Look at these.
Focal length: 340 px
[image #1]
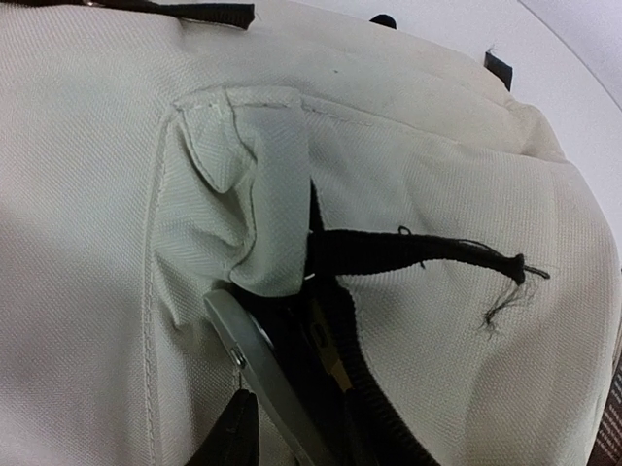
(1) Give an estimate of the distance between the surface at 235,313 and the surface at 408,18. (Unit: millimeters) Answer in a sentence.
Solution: The vector from the surface at 235,313 to the surface at 408,18 has a length of 229 mm.
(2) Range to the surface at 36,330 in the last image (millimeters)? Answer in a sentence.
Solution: The estimated depth of the surface at 36,330 in the last image from the camera is 82 mm.
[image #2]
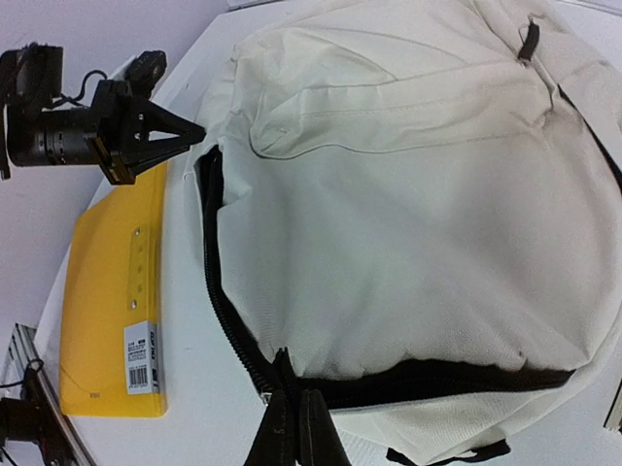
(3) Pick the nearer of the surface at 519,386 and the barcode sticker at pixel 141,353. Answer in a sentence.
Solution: Between the surface at 519,386 and the barcode sticker at pixel 141,353, the one closer to the camera is the surface at 519,386.
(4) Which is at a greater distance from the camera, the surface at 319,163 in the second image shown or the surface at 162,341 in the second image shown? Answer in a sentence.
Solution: Between the surface at 319,163 in the second image shown and the surface at 162,341 in the second image shown, the one lying at greater depth is the surface at 162,341 in the second image shown.
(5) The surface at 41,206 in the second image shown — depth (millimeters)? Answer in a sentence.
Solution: Relative to the camera, the surface at 41,206 in the second image shown sits at a depth of 430 mm.
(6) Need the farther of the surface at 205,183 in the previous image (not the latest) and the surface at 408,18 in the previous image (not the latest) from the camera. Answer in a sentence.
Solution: Out of the surface at 205,183 in the previous image (not the latest) and the surface at 408,18 in the previous image (not the latest), the one further from the camera is the surface at 408,18 in the previous image (not the latest).
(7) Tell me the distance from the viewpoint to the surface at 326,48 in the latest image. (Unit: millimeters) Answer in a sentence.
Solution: The camera sees the surface at 326,48 in the latest image at a depth of 241 mm.
